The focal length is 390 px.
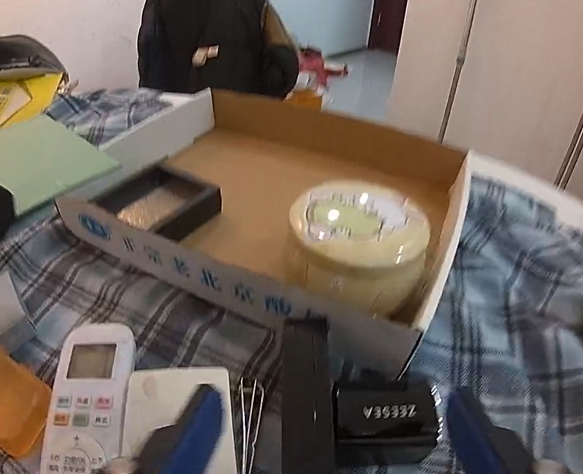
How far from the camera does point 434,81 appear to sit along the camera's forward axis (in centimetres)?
138.3

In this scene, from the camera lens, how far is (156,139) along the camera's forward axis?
30.2 centimetres

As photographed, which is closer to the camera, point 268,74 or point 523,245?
point 523,245

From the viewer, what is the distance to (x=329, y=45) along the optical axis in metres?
3.368

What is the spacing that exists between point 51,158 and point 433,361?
7.78 inches

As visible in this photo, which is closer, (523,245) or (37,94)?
(523,245)

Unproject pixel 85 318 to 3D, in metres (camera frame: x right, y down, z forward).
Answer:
(-0.119, 0.042, 0.195)

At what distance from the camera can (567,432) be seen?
0.140 metres

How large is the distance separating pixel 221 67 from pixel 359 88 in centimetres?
179.5

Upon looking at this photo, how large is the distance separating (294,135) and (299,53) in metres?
1.220

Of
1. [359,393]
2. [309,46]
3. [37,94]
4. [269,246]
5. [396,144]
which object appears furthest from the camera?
[309,46]

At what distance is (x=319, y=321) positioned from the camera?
0.520 ft

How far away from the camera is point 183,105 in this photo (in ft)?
1.042

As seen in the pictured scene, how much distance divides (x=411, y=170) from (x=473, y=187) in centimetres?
6.6

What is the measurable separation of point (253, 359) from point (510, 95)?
1.480 meters

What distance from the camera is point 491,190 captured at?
31.1 cm

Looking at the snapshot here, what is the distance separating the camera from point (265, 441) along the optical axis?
0.148 meters

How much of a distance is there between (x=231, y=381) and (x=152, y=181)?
17.0cm

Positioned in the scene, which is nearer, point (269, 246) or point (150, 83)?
point (269, 246)

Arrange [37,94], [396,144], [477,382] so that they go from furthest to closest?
[37,94], [396,144], [477,382]

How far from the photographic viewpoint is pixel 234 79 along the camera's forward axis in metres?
1.333

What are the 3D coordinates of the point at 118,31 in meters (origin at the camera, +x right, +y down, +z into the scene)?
(-0.893, -1.064, 1.616)

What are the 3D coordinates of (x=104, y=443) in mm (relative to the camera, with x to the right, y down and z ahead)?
(-79, 80, 127)
